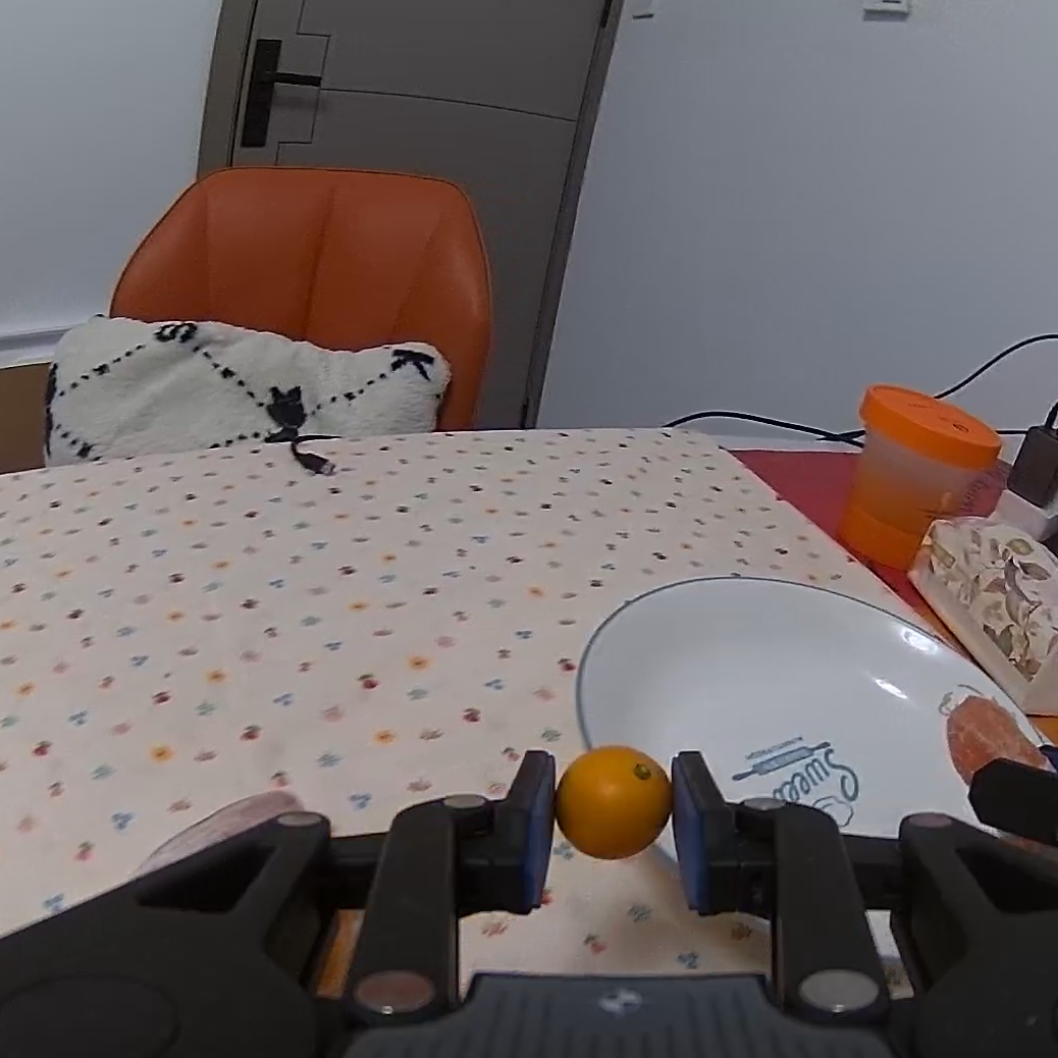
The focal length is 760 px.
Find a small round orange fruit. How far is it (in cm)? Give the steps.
Location: (616, 790)
Edge pixels: (613, 746), (613, 858)
Size in pixels = 858 - 746 = 112 px
Actual size ≈ 2.2 cm
Distance from the camera = focal length · actual size / size in pixels = 760 · 2.2 / 112 = 14.9 cm
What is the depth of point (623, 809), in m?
0.142
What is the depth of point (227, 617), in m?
0.314
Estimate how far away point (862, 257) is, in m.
1.018
